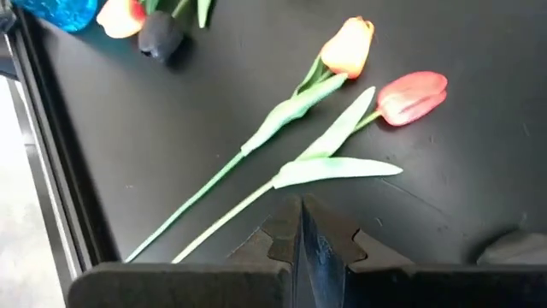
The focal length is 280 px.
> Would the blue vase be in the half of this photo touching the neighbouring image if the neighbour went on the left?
Yes.
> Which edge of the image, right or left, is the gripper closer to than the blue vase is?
Right.
